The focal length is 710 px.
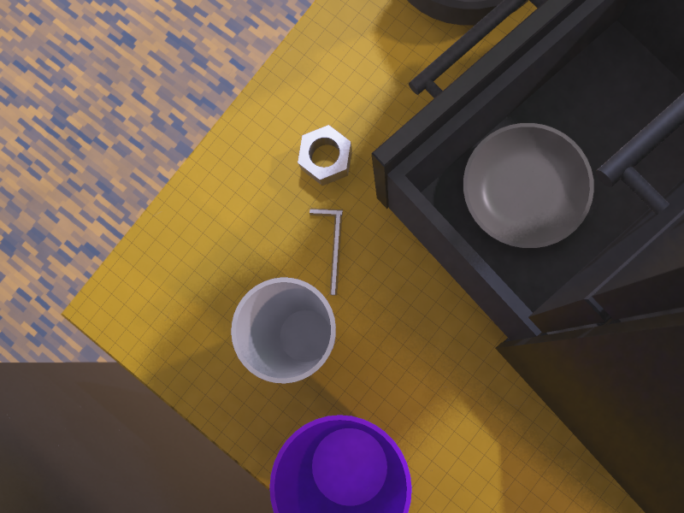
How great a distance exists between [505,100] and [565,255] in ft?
0.421

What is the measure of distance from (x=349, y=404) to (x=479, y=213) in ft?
0.579

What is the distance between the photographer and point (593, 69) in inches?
21.97

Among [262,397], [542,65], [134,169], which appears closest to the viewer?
[542,65]

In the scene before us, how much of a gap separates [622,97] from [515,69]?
0.459 feet

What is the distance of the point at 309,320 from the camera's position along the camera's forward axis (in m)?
0.553

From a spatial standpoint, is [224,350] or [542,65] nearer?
[542,65]

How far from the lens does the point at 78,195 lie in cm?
130.7

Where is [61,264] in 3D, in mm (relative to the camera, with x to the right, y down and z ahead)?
(-509, 15, 1291)

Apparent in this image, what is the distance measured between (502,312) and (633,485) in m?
0.140

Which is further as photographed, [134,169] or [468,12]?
[134,169]

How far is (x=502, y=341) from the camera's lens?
54.4 cm

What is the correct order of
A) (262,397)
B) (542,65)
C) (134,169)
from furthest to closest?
1. (134,169)
2. (262,397)
3. (542,65)

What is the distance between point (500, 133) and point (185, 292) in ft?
0.903

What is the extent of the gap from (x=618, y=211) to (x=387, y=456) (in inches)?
10.00

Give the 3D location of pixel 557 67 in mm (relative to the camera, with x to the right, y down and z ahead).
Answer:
(165, -144, 542)

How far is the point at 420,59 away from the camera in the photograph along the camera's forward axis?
581 mm

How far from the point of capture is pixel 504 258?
54.2 centimetres

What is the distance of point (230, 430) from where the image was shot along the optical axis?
54.9cm

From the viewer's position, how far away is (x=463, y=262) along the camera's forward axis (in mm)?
460

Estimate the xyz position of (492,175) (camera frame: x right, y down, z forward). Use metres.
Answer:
(0.116, -0.062, 0.548)

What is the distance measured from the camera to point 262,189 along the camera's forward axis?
57.5 centimetres
